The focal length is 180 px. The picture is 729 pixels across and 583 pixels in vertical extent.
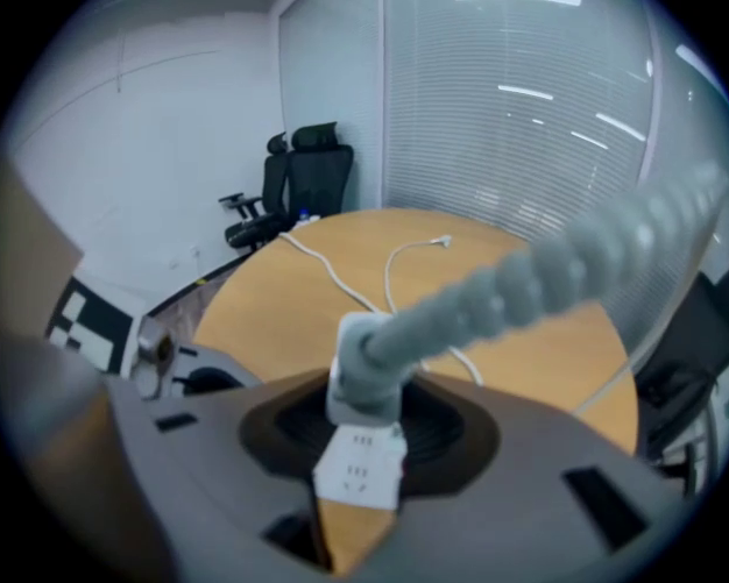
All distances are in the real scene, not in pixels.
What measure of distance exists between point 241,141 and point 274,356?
6.284 ft

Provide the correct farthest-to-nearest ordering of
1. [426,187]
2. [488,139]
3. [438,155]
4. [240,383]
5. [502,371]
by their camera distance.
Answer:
1. [426,187]
2. [438,155]
3. [488,139]
4. [502,371]
5. [240,383]

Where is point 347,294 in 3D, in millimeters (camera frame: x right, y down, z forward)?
(-30, 6, 312)

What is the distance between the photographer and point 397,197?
2.847 ft

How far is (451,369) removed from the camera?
20.9 cm

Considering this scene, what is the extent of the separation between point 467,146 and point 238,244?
157.5cm

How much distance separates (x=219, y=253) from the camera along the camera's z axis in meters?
1.46

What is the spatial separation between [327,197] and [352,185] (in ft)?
0.68

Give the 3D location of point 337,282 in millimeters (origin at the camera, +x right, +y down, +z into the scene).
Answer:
(-52, -18, 329)

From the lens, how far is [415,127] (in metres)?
0.58

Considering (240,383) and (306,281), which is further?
(306,281)

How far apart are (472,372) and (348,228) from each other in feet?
1.62

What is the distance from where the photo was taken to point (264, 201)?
1.37 m

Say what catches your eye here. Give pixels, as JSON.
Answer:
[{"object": "charger", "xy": [347, 410]}]

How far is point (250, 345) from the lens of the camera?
23.4 cm

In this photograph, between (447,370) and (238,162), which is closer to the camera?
(447,370)

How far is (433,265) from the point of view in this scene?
382 mm

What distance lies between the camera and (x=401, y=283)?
13.22 inches
